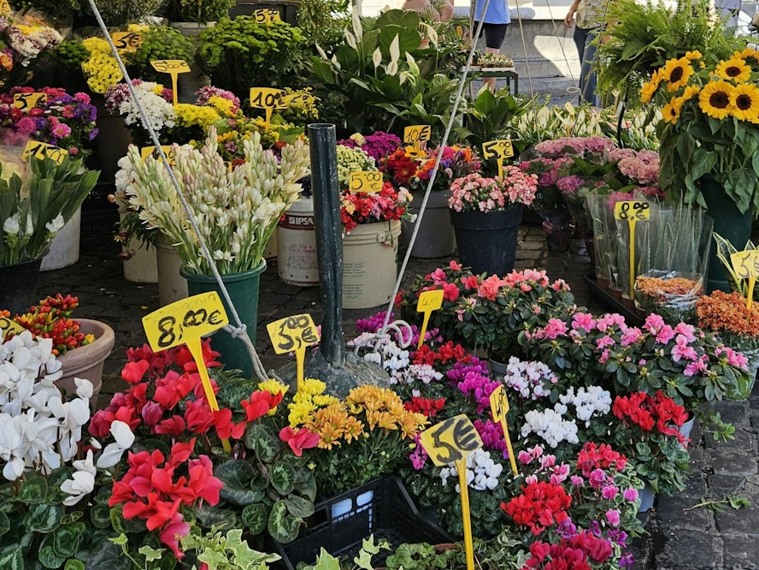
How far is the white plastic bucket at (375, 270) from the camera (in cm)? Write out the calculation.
Opposite edges: (371, 223), (370, 309)
Real span ≈ 39.6 cm
Apparent span = √((371 - 370)² + (309 - 223)²) = 86 px
Focal length ≈ 950 px
Depth = focal length × real span / apparent span = 950 × 39.6 / 86 = 437.4 cm
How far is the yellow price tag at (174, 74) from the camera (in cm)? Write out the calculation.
Opposite edges: (151, 61), (176, 105)
Real span ≈ 23.1 cm
Apparent span = √((176 - 151)² + (105 - 61)²) = 51 px
Depth = focal length × real span / apparent span = 950 × 23.1 / 51 = 430.3 cm
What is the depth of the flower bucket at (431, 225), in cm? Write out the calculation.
Opposite edges: (432, 189), (432, 260)
Real span ≈ 37.4 cm
Apparent span = 260 - 189 = 71 px
Depth = focal length × real span / apparent span = 950 × 37.4 / 71 = 500.4 cm
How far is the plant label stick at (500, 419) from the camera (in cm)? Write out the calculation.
Opposite edges: (499, 384), (514, 476)
Real span ≈ 22.6 cm
Apparent span = √((514 - 499)² + (476 - 384)²) = 93 px
Depth = focal length × real span / apparent span = 950 × 22.6 / 93 = 230.9 cm
